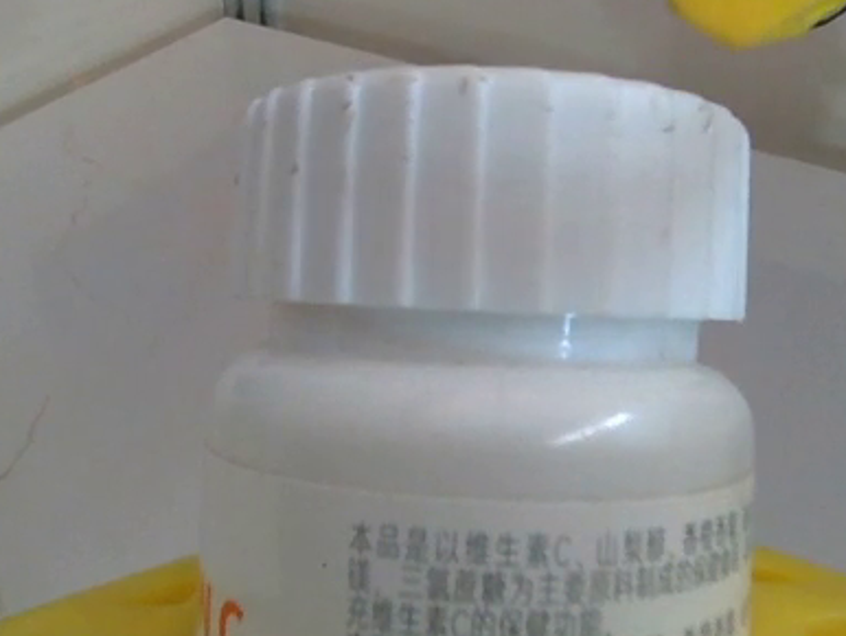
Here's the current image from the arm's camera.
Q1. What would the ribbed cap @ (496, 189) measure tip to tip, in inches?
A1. 1.5 in.

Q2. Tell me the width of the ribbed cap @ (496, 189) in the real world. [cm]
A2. 1.5 cm.

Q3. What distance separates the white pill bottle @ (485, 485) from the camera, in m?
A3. 0.051 m.

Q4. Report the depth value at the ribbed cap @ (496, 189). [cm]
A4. 5.2 cm.

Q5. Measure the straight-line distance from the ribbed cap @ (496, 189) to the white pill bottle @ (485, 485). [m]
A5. 0.018 m.

